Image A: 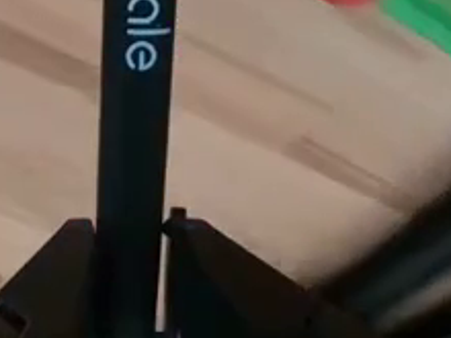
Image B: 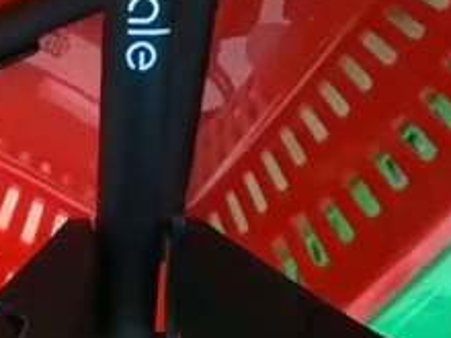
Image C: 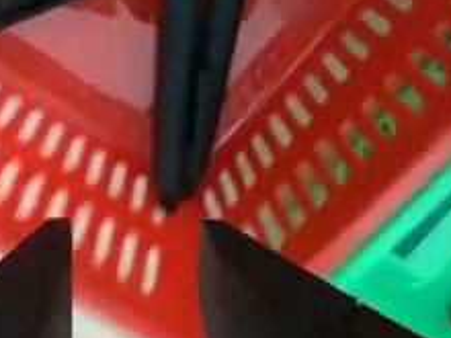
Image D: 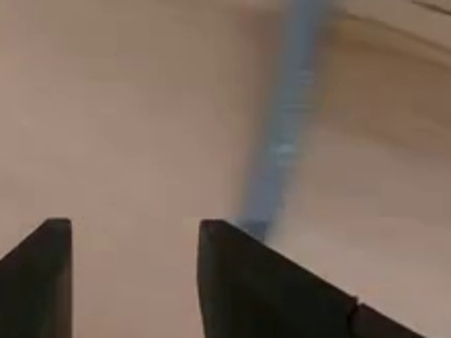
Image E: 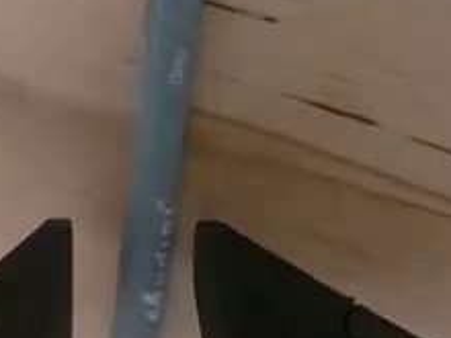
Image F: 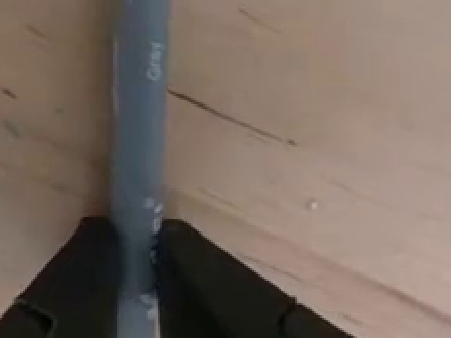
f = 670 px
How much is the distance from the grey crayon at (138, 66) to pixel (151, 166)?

1.5 centimeters

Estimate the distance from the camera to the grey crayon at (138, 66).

8.8 centimeters

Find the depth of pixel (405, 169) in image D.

15.4 centimeters

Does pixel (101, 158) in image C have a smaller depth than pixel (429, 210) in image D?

No

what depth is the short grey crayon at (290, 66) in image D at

15.2 centimeters

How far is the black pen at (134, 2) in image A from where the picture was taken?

8.5 centimeters

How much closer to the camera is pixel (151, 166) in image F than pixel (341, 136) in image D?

6.0 centimeters

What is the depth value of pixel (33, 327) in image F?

6.7 centimeters

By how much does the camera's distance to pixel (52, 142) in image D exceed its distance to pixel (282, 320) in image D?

10.1 centimeters

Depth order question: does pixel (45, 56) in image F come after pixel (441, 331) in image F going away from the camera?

No

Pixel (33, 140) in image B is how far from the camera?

16.2 centimeters

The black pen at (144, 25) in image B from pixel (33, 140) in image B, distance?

8.7 centimeters

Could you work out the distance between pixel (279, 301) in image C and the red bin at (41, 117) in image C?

11.3 centimeters

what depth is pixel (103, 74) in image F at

9.1 centimeters

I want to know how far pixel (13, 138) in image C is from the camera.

16.4 centimeters

